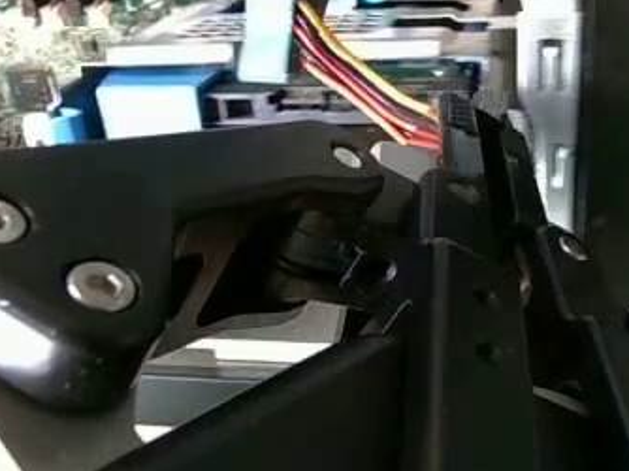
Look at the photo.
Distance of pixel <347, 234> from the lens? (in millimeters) Pixel <347, 234> sits about 115 mm away.
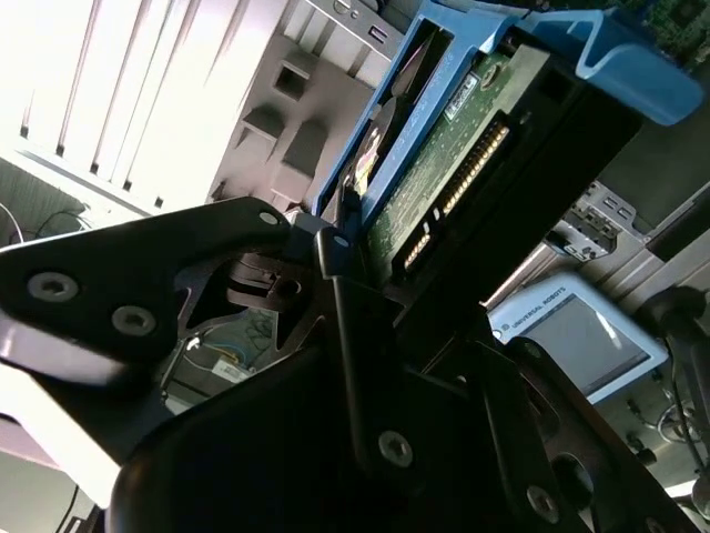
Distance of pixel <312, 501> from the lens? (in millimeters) Pixel <312, 501> sits about 62 mm away.
